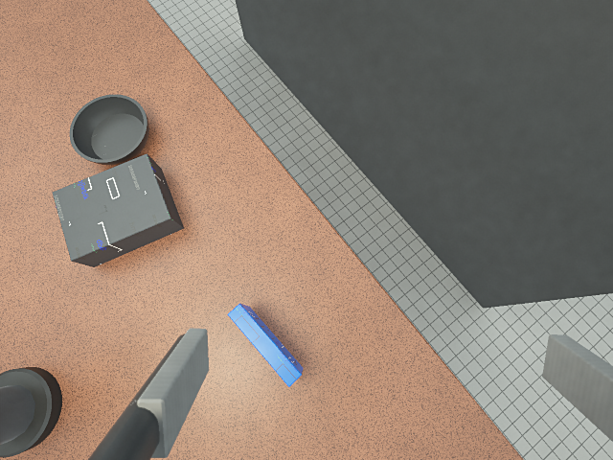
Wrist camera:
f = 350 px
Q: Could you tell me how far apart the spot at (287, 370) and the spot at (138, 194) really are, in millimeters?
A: 272
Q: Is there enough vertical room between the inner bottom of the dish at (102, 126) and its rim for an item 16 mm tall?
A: yep
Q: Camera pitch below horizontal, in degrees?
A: 74
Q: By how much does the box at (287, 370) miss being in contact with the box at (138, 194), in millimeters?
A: 135
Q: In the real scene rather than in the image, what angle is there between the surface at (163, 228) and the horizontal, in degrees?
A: 90
